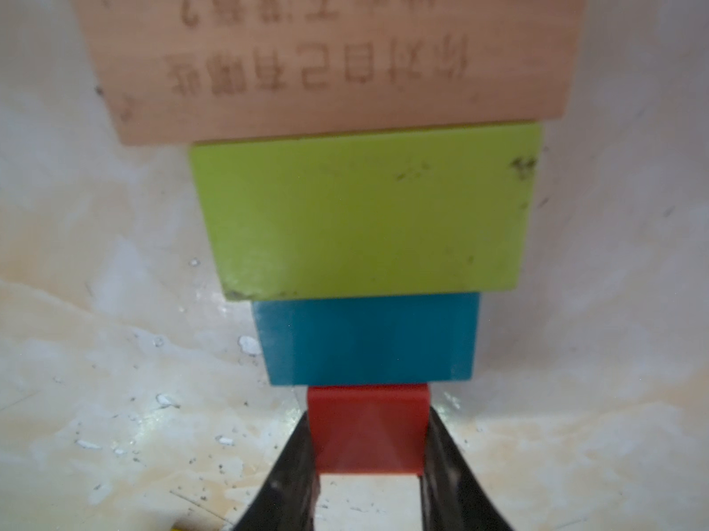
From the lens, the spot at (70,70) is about 6 centimeters away.
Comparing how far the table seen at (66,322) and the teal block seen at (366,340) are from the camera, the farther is the table.
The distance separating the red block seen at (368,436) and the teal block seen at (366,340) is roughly 3 centimeters.
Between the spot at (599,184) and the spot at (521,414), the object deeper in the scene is the spot at (521,414).
